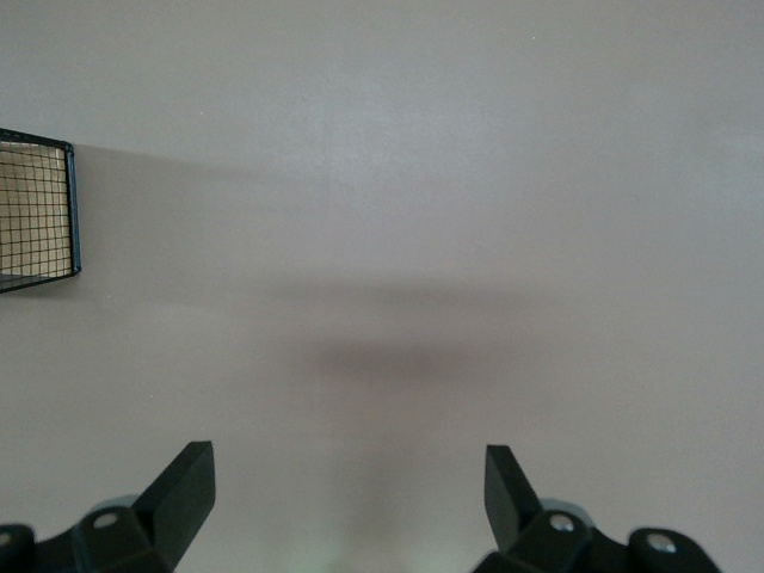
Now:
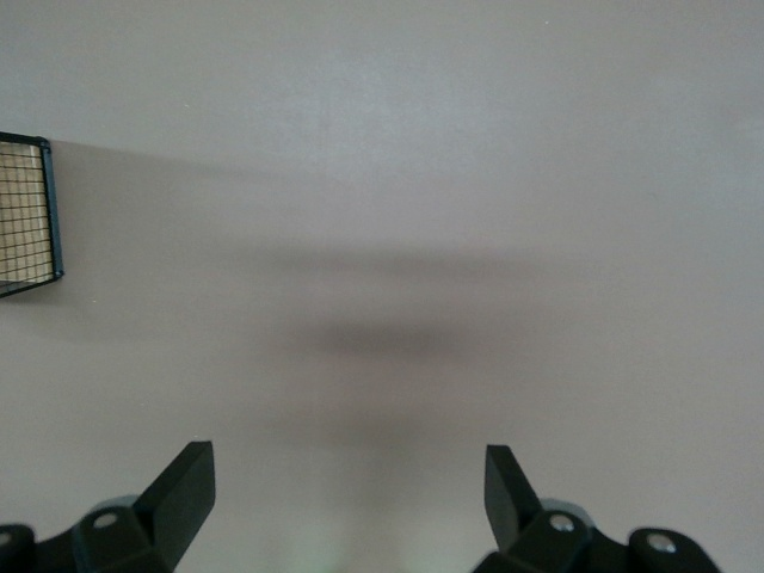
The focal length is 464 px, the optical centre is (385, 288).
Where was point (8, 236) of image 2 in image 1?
[33, 231]
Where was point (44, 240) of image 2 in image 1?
[65, 237]
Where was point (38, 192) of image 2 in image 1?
[61, 192]
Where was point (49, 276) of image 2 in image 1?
[68, 271]
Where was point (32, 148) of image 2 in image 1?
[58, 151]
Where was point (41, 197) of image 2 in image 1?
[63, 196]
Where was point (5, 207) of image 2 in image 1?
[32, 203]
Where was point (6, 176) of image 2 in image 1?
[34, 175]
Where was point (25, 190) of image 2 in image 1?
[50, 189]
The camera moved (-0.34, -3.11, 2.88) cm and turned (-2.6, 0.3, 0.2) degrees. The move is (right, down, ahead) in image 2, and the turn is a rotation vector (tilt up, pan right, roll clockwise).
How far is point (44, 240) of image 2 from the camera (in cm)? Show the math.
Match in image 1: (65, 237)
Lens distortion: small
With the camera's turn undone = (65, 237) rotated by (2.6, -0.3, -0.2) degrees = (59, 216)
Shift in y = 216 − 240 = -24 px
Pixels from centre = 216 − 288 = -72 px
Depth = (focal length × move down − pixels from centre × move ahead) / shift = (464 × (-3.11) − (-72) × 2.88) / (-24) = (-1443.04 − (-207.36)) / (-24) = -1235.68 / (-24) = 51.5 cm
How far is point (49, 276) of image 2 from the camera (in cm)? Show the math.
Match in image 1: (68, 271)
Lens distortion: small
With the camera's turn undone = (68, 271) rotated by (2.6, -0.3, -0.2) degrees = (63, 251)
Shift in y = 251 − 276 = -25 px
Pixels from centre = 251 − 288 = -37 px
Depth = (focal length × move down − pixels from centre × move ahead) / shift = (464 × (-3.11) − (-37) × 2.88) / (-25) = (-1443.04 − (-106.56)) / (-25) = -1336.48 / (-25) = 53.5 cm
